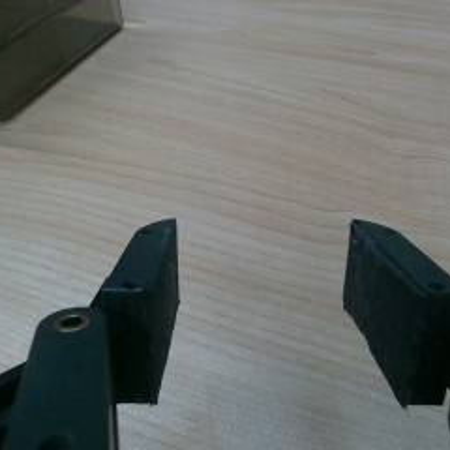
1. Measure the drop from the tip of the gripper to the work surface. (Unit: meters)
roughly 0.046 m
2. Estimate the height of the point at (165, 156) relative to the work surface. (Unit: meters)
roughly 0.000 m
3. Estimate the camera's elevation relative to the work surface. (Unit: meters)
roughly 0.135 m
